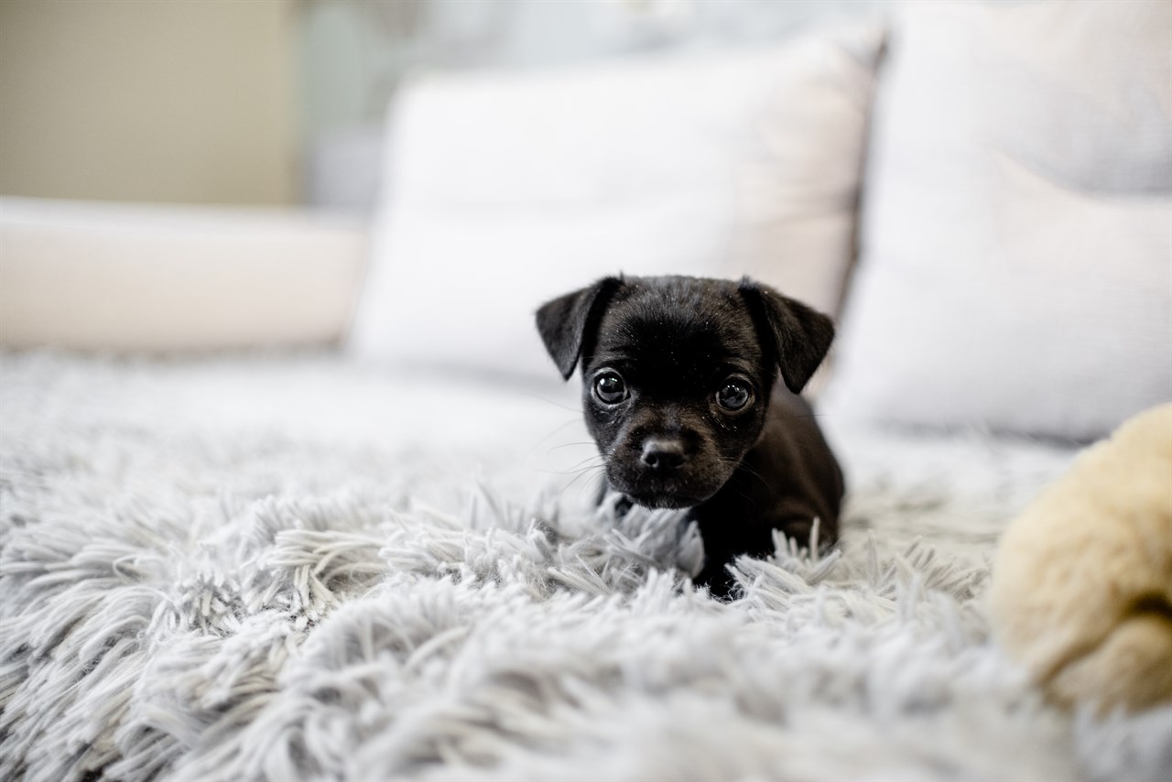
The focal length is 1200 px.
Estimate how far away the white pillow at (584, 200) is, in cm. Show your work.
Edge pixels: (374, 237), (862, 180)
Real size ≈ 25.9 cm
Size in pixels = √((862 - 374)² + (237 - 180)²) = 491 px
Depth = focal length · real size / size in pixels = 1200 · 25.9 / 491 = 63.3 cm
